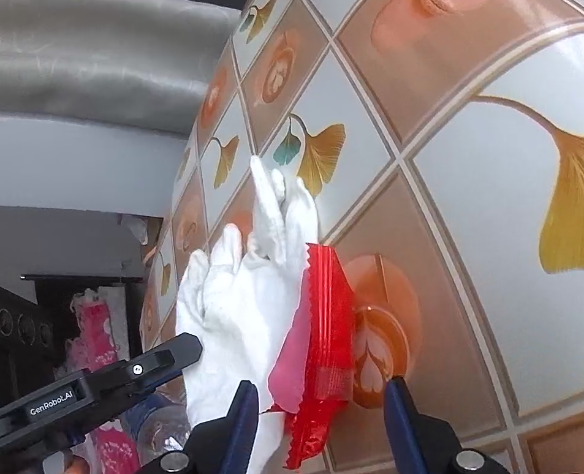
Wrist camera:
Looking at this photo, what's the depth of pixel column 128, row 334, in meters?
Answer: 2.167 m
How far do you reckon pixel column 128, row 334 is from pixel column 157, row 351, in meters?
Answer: 2.260 m
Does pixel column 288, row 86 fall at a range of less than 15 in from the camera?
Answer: Yes
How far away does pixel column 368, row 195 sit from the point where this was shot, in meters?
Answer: 0.144 m
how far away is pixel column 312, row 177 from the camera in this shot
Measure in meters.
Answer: 0.182 m
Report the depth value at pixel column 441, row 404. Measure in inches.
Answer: 3.9 in
